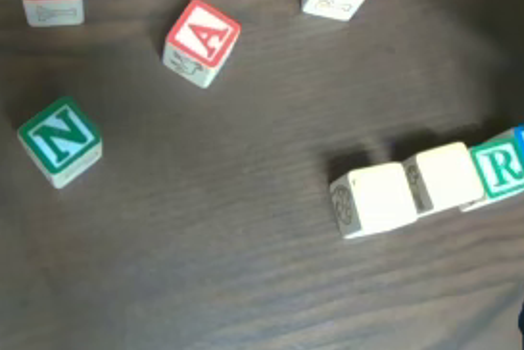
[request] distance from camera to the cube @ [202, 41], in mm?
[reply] 315 mm
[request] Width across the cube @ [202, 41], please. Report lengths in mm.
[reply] 31 mm
